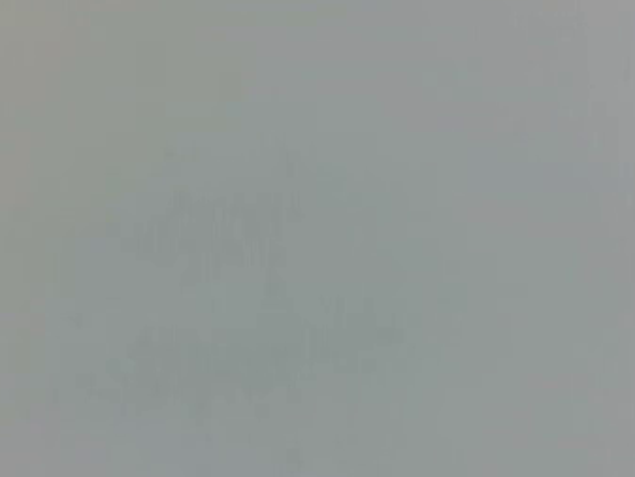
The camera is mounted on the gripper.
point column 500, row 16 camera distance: 15 inches
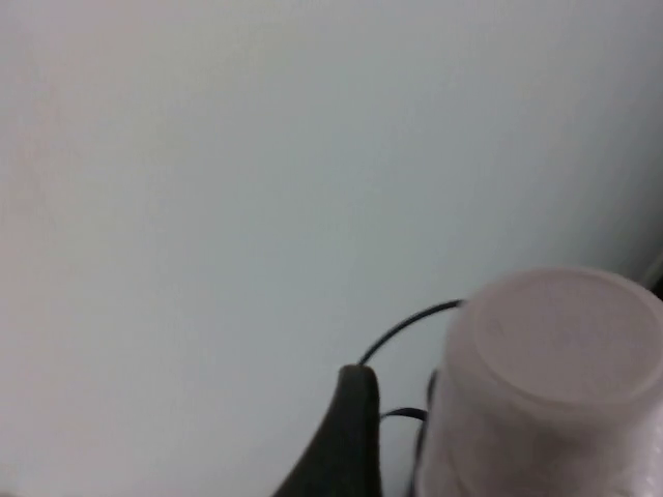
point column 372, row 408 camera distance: 4 inches
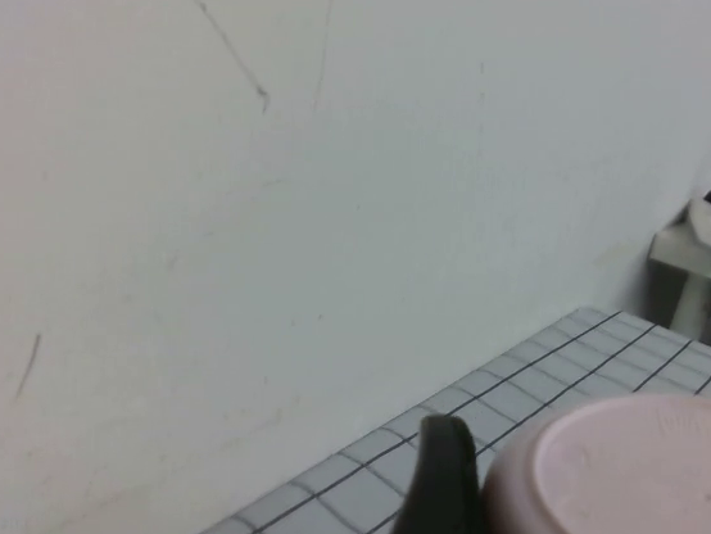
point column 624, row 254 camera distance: 34 inches
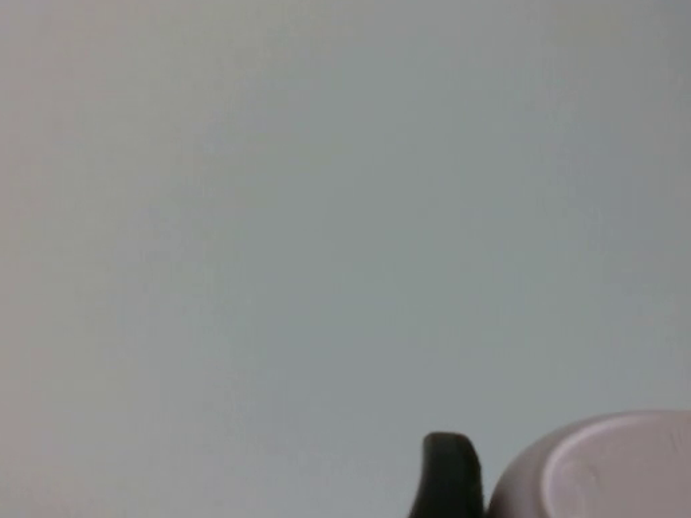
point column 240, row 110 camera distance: 21 inches
